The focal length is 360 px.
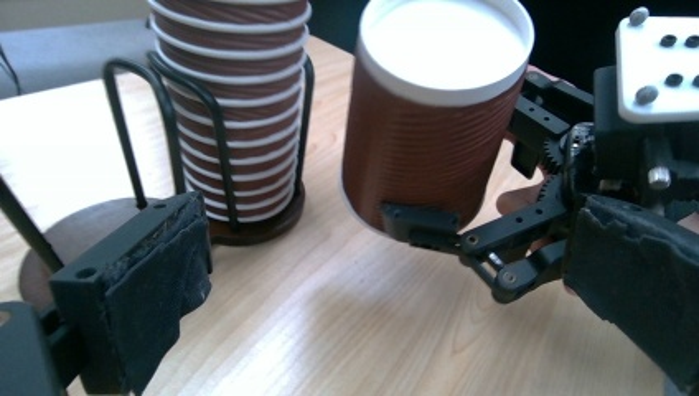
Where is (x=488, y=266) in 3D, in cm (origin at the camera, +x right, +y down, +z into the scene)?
(6.3, 3.1, 16.1)

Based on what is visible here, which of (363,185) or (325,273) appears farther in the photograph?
(325,273)

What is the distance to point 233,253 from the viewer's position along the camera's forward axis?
0.272 metres

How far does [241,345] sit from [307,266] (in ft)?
0.243

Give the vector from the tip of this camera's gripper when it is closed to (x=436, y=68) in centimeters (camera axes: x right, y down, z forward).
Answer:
(2.4, -5.2, 2.7)

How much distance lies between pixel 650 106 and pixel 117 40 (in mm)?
2396

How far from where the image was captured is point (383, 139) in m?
0.159

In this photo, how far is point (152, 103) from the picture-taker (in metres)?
0.400

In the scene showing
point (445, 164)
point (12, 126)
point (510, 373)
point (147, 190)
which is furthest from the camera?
point (12, 126)

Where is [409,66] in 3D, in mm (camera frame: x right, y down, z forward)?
(23, -51, 139)

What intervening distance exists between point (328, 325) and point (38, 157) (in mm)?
291

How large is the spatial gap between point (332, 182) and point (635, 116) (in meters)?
0.259

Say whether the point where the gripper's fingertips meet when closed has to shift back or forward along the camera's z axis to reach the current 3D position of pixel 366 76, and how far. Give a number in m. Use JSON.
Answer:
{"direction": "forward", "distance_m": 0.037}

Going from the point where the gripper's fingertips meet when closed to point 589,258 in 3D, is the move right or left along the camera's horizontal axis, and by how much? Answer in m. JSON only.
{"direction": "right", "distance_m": 0.045}

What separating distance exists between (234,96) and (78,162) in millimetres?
209

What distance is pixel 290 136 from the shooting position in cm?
25.0

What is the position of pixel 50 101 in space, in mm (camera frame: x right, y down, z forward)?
(-311, -101, 369)

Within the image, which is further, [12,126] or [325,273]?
[12,126]

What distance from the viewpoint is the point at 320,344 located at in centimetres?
23.1

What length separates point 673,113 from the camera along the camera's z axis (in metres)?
0.116

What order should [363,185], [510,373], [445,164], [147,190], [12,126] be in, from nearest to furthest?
[445,164] → [363,185] → [510,373] → [147,190] → [12,126]

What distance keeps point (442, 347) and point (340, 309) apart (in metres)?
0.074

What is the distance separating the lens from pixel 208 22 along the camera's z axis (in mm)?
172

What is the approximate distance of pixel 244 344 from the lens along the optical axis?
0.223 meters

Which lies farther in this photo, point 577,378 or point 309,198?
point 309,198

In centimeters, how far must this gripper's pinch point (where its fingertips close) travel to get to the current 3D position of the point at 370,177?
6.9

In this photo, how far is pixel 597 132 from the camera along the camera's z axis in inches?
5.48
